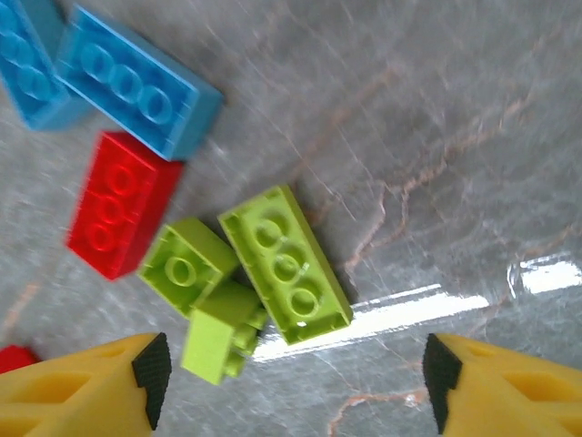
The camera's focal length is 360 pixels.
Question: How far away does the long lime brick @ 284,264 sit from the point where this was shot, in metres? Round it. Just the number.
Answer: 0.15

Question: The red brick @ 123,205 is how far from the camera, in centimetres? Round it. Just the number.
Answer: 16

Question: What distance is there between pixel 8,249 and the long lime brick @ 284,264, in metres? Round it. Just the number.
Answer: 0.19

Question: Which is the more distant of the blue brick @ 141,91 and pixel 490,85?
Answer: blue brick @ 141,91

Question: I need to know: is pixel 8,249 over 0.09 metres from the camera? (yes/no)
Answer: Yes

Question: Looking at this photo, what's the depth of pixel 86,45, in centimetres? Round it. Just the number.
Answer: 15

